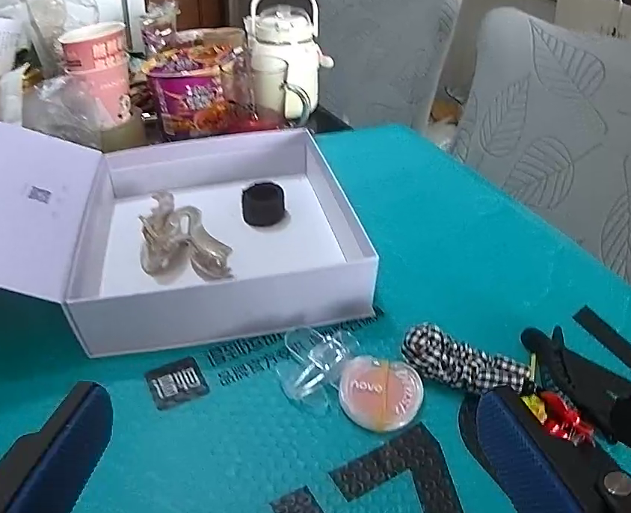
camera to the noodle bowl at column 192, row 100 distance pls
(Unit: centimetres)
Close to 56.4 centimetres.
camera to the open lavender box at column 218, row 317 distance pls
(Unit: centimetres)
Close to 31.4 centimetres.
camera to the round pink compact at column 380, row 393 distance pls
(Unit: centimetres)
Close to 28.2 centimetres.
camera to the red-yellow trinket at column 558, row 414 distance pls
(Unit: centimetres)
Close to 25.4 centimetres.
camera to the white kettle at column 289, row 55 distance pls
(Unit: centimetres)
Close to 58.9 centimetres.
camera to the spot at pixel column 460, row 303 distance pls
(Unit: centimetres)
Close to 36.5 centimetres.
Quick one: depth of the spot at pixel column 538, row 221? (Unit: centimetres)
About 44.2 centimetres from the camera.
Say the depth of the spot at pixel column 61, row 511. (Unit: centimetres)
7.3 centimetres or so.
